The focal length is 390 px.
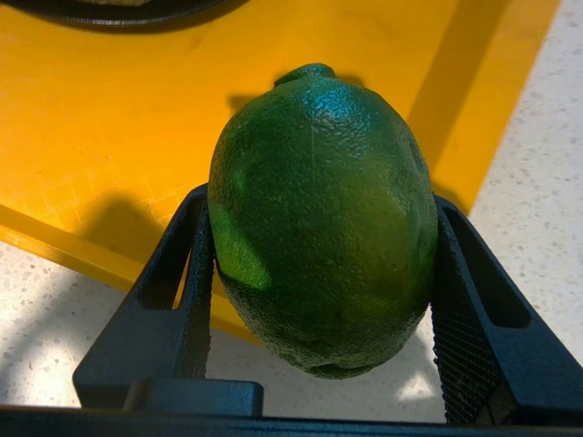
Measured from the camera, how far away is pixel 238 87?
0.611 feet

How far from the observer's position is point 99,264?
0.16 metres

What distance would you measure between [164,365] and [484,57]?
18.6 cm

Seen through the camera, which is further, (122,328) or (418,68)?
(418,68)

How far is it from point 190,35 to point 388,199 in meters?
0.14

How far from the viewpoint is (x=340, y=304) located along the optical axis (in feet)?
0.28

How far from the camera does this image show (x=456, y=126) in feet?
0.59

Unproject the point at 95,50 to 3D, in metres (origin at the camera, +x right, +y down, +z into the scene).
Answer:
(-0.089, -0.076, 0.175)

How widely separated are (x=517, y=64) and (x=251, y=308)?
0.540 ft

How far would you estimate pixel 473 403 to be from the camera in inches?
3.18

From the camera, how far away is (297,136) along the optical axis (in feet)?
0.28

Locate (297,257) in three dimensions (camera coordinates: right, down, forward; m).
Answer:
(0.001, 0.008, 0.083)

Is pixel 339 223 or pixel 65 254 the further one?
pixel 65 254

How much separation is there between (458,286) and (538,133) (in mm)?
160

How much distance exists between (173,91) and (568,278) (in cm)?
22.4

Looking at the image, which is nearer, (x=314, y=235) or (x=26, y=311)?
(x=314, y=235)

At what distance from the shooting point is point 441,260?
0.10 metres

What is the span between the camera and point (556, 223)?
208 mm

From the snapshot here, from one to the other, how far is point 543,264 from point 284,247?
0.18m

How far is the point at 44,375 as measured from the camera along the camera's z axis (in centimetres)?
17.5

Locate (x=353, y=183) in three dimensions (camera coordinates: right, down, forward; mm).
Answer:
(13, -7, 82)

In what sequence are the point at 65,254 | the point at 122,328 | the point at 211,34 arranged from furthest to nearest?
the point at 211,34, the point at 65,254, the point at 122,328

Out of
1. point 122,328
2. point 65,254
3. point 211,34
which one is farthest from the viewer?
point 211,34
